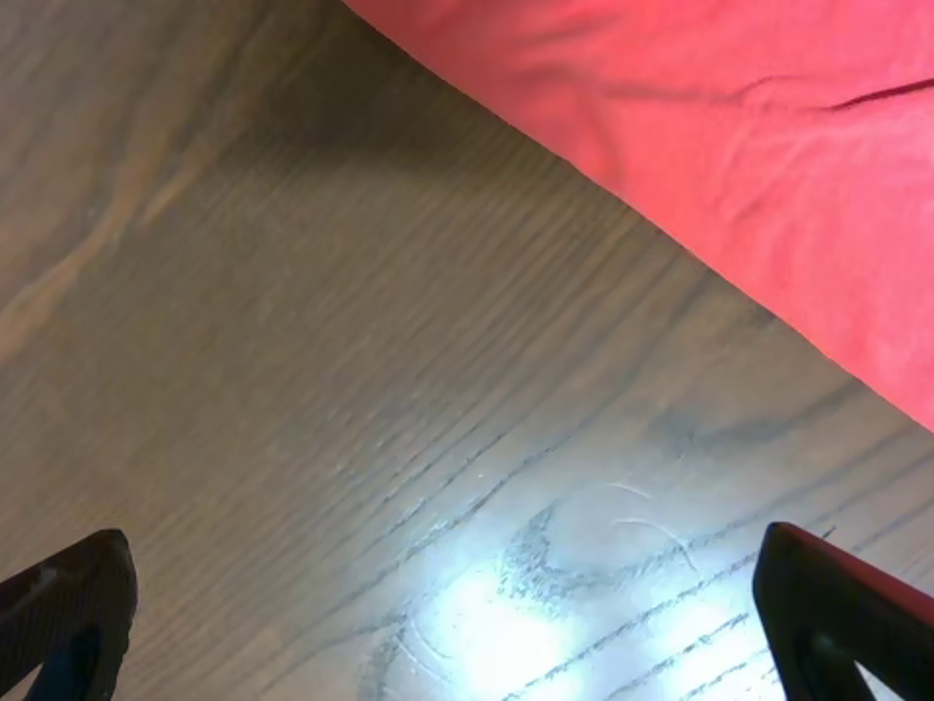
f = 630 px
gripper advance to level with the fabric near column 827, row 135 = 15.1 centimetres.
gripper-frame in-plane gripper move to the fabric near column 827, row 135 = Right 13.0 centimetres; up 4.9 centimetres.
